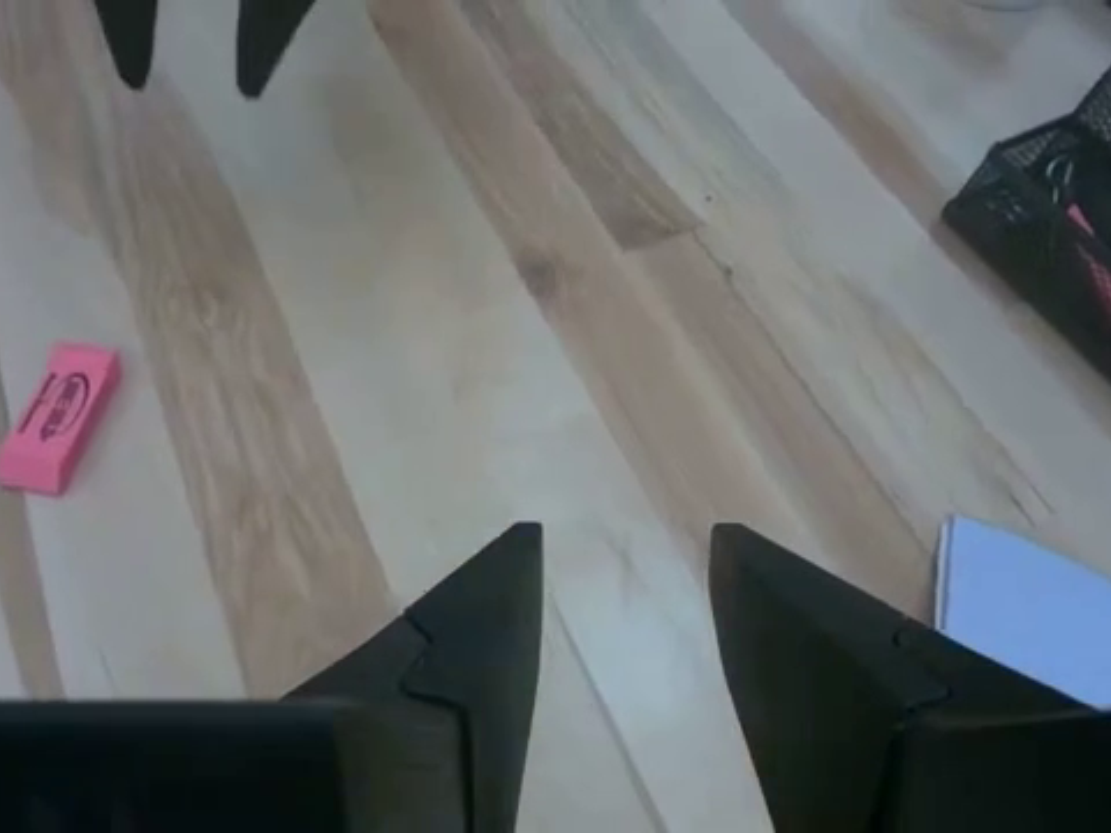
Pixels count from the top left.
Would you mind estimating how wide the eraser at [59, 419] is (mm)? No need to be exact. Tell me briefly.
The real-world width of the eraser at [59, 419] is close to 22 millimetres.
Next: overall length of the eraser at [59, 419]. Measure in mm. No need to be exact. Tell me briefly.
End to end, the eraser at [59, 419] spans about 50 millimetres.
